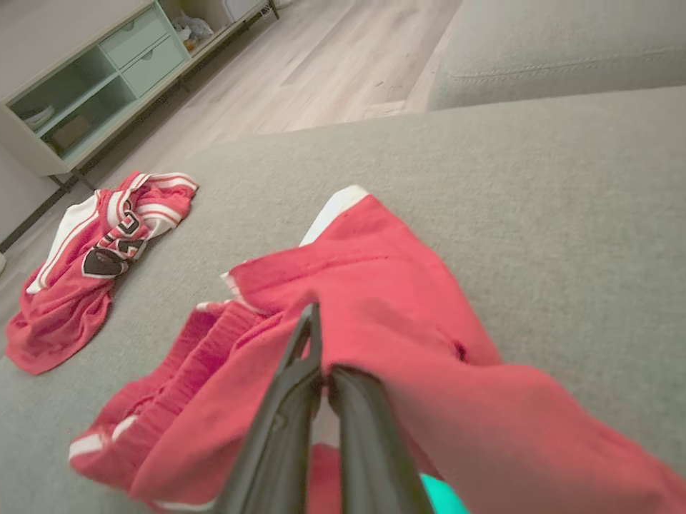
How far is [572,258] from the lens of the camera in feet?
0.611

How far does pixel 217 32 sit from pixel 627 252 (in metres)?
2.814

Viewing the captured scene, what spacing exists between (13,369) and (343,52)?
178.6 centimetres

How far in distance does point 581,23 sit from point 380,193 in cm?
34.4

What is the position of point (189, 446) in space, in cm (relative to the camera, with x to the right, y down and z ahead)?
(-5.6, 7.0, 12.1)

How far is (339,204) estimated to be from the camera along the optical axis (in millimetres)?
238

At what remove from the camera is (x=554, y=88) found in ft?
1.373

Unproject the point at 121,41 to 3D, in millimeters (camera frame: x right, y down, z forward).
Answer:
(-1131, -1105, 1785)

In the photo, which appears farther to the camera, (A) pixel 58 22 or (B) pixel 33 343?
(A) pixel 58 22

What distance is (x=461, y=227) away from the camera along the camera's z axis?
0.744 ft

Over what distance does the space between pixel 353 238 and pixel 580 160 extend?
15.6cm

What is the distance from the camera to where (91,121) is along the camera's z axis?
1.874 m

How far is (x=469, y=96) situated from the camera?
468mm

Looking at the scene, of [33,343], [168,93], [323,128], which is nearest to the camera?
[33,343]

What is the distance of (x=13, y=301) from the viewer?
128.8cm

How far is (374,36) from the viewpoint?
171.0cm

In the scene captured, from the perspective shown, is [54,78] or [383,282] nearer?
[383,282]

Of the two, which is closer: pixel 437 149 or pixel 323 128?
pixel 437 149

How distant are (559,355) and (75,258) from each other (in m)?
0.419

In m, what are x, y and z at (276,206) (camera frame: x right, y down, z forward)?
(-0.061, -0.046, 0.325)

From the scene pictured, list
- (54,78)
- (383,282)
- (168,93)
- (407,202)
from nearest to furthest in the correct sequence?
1. (383,282)
2. (407,202)
3. (54,78)
4. (168,93)

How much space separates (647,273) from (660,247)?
1.8cm

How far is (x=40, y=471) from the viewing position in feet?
0.783
